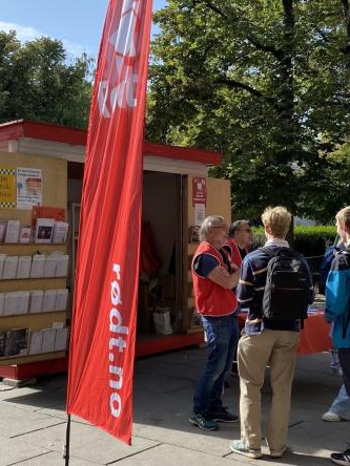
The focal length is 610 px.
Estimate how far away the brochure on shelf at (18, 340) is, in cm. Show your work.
Endpoints: (17, 328), (17, 356)
Real size ≈ 29.1 cm
Size in the image = 356 - 328 = 28 px
Depth = focal length × real size / size in the image = 610 × 29.1 / 28 = 634.0 cm
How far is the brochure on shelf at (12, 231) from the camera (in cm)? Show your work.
Endpoints: (14, 219), (11, 243)
Real size ≈ 25.4 cm
Size in the image = √((14 - 11)² + (243 - 219)²) = 24 px
Depth = focal length × real size / size in the image = 610 × 25.4 / 24 = 645.6 cm
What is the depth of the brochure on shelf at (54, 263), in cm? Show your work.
Endpoints: (55, 251), (47, 277)
Real size ≈ 29.9 cm
Size in the image = √((55 - 47)² + (277 - 251)²) = 27 px
Depth = focal length × real size / size in the image = 610 × 29.9 / 27 = 675.5 cm
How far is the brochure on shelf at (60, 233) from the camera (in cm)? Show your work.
Endpoints: (61, 221), (59, 243)
Real size ≈ 25.9 cm
Size in the image = √((61 - 59)² + (243 - 221)²) = 22 px
Depth = focal length × real size / size in the image = 610 × 25.9 / 22 = 718.1 cm
